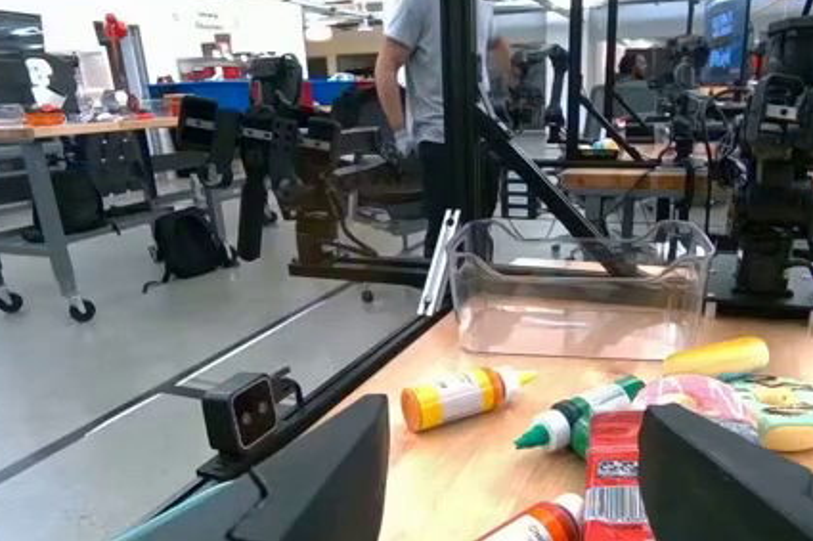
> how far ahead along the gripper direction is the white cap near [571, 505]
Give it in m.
0.190 metres
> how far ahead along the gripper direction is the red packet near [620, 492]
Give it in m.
0.180 metres
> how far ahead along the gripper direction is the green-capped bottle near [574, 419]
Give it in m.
0.293 metres
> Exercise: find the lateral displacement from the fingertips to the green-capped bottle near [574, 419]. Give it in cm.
7.0 centimetres right
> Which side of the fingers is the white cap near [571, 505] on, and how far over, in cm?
5.0 centimetres right
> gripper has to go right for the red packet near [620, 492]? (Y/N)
Y
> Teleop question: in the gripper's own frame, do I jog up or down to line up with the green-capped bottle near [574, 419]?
down
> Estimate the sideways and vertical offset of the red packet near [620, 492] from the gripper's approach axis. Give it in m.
0.074 metres right, 0.147 metres down
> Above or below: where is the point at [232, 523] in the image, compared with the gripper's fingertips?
below
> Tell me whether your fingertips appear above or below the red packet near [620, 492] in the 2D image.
above
